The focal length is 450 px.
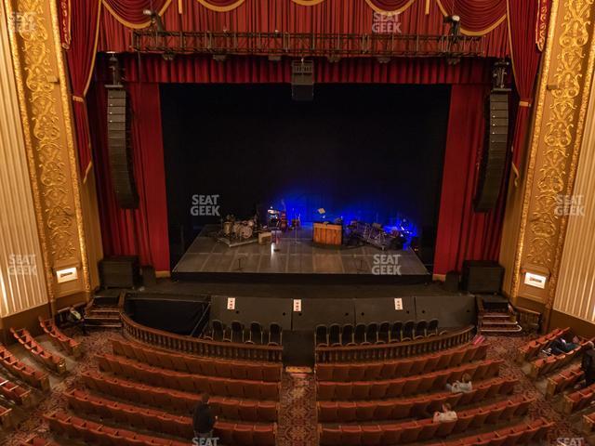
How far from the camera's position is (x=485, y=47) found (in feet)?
29.4

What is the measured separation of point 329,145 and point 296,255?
4.01 metres

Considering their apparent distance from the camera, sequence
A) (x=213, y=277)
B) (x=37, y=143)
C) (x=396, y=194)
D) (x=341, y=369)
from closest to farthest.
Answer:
(x=341, y=369)
(x=37, y=143)
(x=213, y=277)
(x=396, y=194)

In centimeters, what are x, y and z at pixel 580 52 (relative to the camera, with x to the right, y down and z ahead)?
(525, -317, 838)

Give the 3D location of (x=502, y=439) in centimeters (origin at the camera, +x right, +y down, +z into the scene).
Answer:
(263, 278, 580)

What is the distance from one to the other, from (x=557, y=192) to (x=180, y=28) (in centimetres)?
819

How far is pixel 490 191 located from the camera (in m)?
9.34

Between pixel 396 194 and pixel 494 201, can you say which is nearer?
pixel 494 201

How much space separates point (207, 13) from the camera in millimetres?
8836

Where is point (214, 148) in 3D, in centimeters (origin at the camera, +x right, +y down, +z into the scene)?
(-255, -230, 1386)

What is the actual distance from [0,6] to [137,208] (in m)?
4.44

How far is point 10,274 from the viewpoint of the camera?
29.1 ft

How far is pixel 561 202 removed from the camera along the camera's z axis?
9031 mm

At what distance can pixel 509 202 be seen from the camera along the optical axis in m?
10.2

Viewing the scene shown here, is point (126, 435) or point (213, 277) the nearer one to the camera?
point (126, 435)

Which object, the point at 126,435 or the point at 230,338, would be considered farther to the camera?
the point at 230,338

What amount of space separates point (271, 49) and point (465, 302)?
22.6 ft

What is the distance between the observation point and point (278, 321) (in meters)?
9.70

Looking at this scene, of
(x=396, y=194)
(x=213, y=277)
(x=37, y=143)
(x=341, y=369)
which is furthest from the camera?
(x=396, y=194)

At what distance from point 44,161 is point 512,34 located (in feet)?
31.7

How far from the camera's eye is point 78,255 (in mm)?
9930

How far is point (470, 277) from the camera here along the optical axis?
407 inches

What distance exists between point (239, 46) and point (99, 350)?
262 inches
